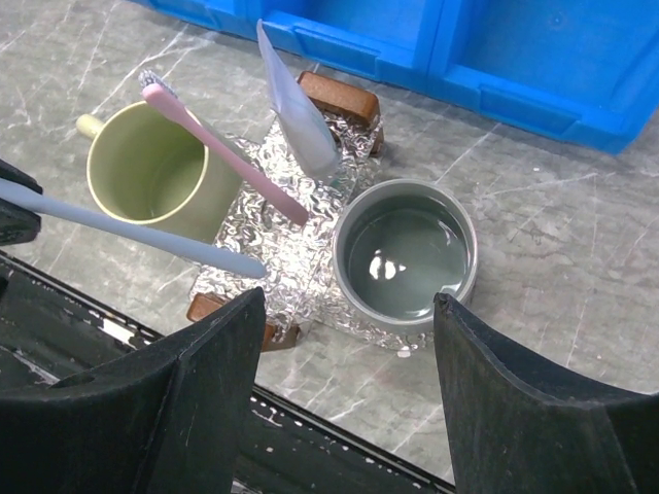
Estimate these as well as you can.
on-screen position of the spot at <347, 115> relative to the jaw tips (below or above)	above
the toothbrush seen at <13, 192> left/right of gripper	left
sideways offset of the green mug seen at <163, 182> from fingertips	16.8 centimeters left
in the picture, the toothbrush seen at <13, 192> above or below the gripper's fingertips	above
